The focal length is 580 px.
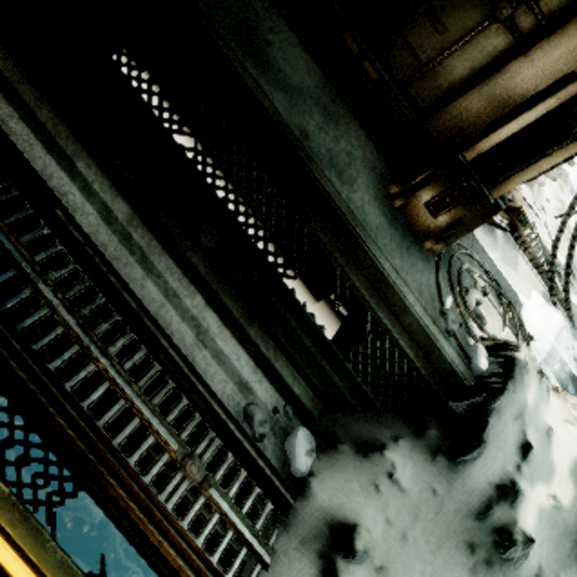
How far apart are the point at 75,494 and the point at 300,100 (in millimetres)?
2031

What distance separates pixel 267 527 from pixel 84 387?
2.87 feet

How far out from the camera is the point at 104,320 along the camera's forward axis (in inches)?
81.9

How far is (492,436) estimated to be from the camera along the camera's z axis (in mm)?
2747

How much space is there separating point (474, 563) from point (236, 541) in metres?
1.09

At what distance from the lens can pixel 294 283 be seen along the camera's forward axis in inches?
165

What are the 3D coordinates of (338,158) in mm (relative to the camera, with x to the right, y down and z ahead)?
(250, -660, 2905)

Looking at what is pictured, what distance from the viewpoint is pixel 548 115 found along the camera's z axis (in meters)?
2.89

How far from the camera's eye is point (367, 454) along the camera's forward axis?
257cm

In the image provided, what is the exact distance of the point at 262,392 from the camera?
2507mm

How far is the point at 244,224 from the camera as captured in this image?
2646 millimetres

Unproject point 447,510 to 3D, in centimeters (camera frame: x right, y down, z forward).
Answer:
(68, 96, 259)

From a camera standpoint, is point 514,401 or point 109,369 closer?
point 109,369

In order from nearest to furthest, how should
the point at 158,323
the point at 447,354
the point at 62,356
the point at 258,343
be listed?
the point at 62,356 → the point at 158,323 → the point at 258,343 → the point at 447,354

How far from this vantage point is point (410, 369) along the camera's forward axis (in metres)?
3.08

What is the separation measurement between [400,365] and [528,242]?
72.8 inches

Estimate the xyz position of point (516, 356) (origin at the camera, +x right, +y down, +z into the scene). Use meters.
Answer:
(1.12, 0.33, 2.92)

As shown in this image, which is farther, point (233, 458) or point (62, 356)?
point (233, 458)

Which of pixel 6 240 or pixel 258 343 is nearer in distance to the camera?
pixel 6 240

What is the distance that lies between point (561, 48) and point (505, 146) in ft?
1.72

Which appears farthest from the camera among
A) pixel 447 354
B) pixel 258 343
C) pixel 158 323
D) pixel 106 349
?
pixel 447 354

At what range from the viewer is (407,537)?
245 cm

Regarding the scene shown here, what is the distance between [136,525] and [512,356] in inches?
76.7
